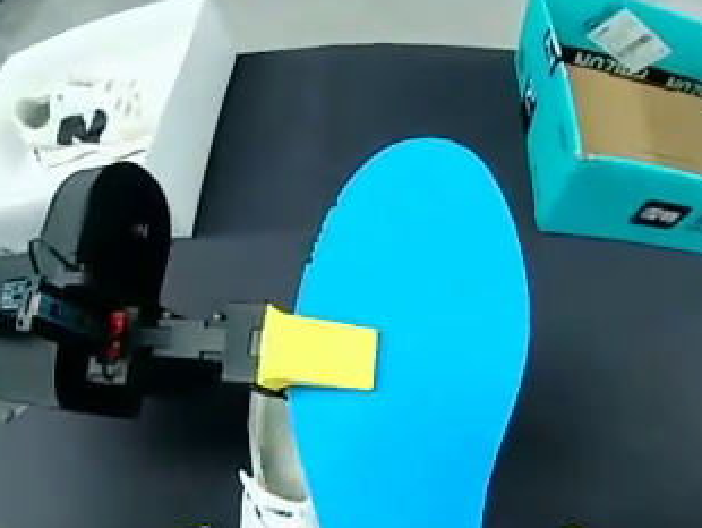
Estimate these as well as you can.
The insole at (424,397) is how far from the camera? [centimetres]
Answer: 15.9cm, roughly.
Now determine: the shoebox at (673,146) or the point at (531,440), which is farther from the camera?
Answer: The shoebox at (673,146) lies farther out.
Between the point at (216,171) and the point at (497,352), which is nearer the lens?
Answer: Looks like the point at (497,352).
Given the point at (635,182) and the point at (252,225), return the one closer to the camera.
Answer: Pretty sure it's the point at (635,182).
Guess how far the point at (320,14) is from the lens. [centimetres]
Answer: I'd say 181.5cm.
